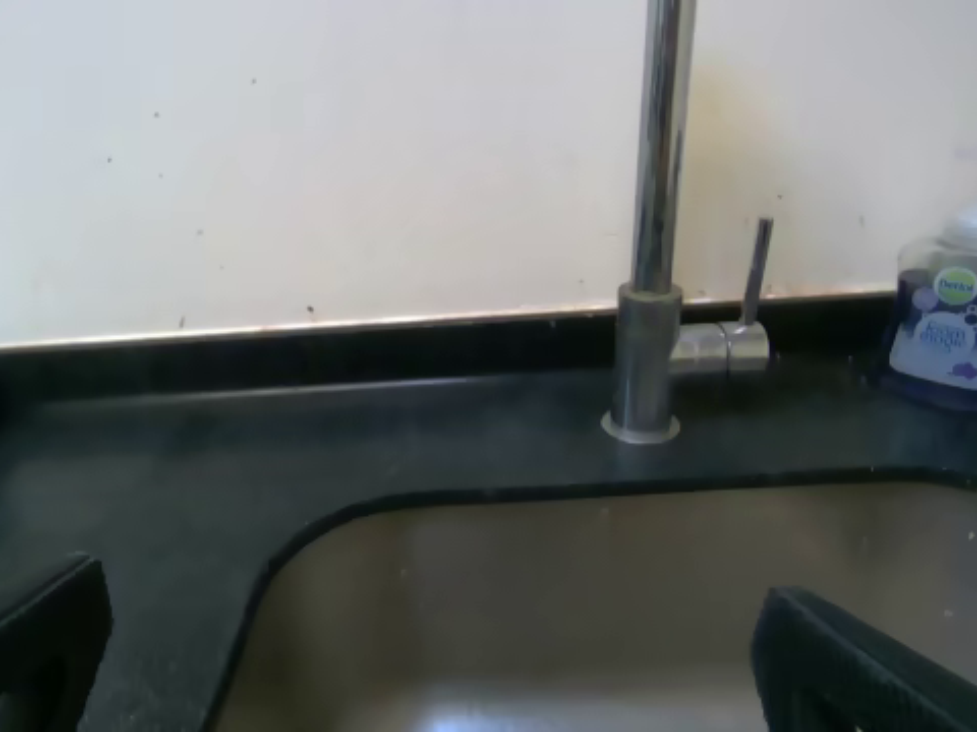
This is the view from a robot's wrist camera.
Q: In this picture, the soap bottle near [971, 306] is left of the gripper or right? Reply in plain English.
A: Confirmed: right.
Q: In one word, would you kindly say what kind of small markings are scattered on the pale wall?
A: Specks
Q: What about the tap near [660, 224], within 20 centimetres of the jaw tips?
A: No.
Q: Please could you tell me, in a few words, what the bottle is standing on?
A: The dark countertop
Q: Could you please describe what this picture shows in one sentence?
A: A metal tap stands on a dark countertop behind a sink, with a soap bottle to the right, a pale wall behind, and two dark gripper fingers at the bottom edges.
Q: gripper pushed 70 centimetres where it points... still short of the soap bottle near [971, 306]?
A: No.
